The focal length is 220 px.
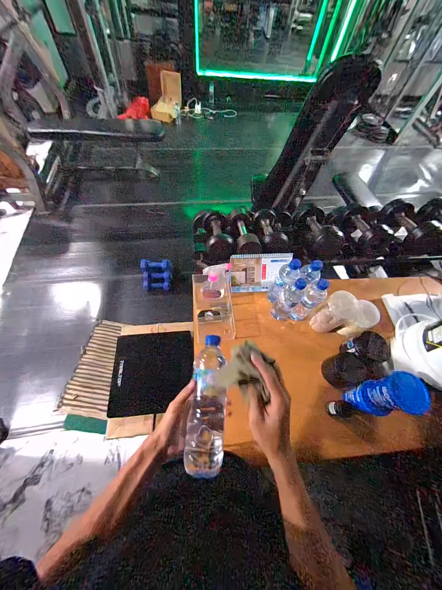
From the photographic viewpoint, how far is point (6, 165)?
1953mm

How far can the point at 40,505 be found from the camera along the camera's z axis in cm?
112.9

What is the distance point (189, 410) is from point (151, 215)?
1987mm

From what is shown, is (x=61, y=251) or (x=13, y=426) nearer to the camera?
(x=13, y=426)

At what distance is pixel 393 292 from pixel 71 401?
1909mm

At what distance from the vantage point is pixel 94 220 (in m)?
2.029

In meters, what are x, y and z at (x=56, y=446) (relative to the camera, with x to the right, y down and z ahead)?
(-0.992, 0.912, 1.298)

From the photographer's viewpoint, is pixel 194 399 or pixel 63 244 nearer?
pixel 194 399

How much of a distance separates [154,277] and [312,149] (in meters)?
1.376

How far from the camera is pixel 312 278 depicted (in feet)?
2.258

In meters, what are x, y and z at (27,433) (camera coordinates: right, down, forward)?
(-1.197, 0.855, 1.333)

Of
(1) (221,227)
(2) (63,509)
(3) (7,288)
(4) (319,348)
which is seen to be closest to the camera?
(4) (319,348)

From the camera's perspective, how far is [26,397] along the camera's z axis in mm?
1453

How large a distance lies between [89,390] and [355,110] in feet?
6.854

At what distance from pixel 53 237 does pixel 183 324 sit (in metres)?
2.090

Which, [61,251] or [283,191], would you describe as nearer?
[283,191]

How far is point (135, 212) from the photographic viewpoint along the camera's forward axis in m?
2.021

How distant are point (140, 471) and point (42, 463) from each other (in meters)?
1.452

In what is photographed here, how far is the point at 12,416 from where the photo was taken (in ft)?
4.576

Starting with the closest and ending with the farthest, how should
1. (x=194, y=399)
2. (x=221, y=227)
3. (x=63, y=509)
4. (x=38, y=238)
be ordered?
(x=194, y=399) → (x=221, y=227) → (x=63, y=509) → (x=38, y=238)

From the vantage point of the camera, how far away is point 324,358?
0.754m

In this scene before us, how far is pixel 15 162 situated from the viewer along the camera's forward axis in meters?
1.973

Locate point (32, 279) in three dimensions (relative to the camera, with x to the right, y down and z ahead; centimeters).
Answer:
(-165.6, -13.5, 189.1)
